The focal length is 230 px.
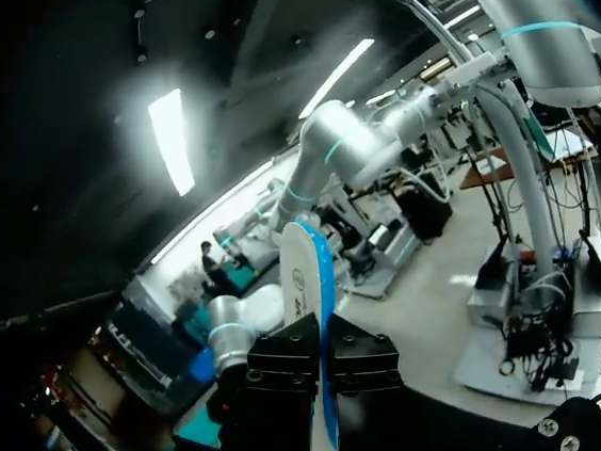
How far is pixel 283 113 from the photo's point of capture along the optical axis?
450.0 centimetres

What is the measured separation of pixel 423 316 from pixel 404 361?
1.230ft

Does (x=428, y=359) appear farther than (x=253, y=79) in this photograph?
No

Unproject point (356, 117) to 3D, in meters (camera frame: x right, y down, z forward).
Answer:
(0.103, -0.209, 0.391)

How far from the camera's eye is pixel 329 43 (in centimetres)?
317.5

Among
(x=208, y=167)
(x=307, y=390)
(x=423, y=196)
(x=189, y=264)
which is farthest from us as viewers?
(x=189, y=264)

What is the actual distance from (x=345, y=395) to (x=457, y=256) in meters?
1.95

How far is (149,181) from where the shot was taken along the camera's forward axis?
10.741 feet

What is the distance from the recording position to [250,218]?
1430mm

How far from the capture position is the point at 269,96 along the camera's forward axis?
139.74 inches

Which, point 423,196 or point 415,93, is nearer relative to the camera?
point 415,93

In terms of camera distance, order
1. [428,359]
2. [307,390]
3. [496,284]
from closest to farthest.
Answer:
[307,390] → [496,284] → [428,359]

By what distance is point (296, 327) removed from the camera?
3.77 inches

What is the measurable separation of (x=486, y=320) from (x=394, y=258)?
114.4 centimetres

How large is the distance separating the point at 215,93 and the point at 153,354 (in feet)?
10.08

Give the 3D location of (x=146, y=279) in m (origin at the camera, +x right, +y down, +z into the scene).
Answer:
(-3.929, 1.294, 4.616)

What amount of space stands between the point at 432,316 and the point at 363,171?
1.37m

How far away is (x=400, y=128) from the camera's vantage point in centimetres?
44.2

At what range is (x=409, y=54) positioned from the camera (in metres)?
4.71

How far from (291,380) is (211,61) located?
297.2 centimetres

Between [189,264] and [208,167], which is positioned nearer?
[208,167]

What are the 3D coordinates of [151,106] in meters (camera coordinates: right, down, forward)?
(-1.104, -0.875, 1.210)

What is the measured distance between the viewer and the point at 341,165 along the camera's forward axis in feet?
1.35
